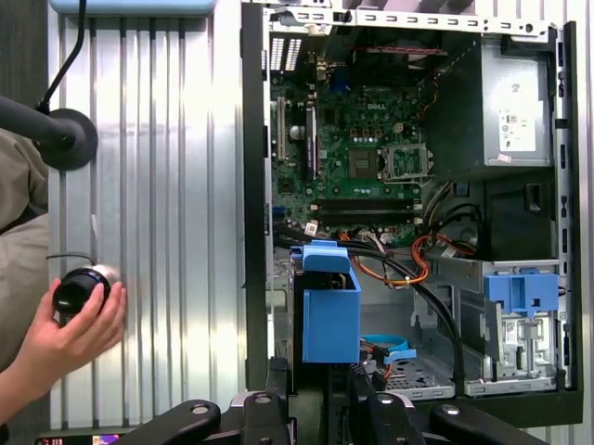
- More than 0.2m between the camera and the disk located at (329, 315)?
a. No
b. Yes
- a
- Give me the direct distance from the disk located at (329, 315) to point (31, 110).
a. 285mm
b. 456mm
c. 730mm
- b
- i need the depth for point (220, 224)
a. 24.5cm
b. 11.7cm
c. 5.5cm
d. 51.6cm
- d
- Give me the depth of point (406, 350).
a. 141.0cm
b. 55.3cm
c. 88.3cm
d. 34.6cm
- d
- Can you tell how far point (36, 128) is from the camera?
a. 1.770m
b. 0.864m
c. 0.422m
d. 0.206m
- c
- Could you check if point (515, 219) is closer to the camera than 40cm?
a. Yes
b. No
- b
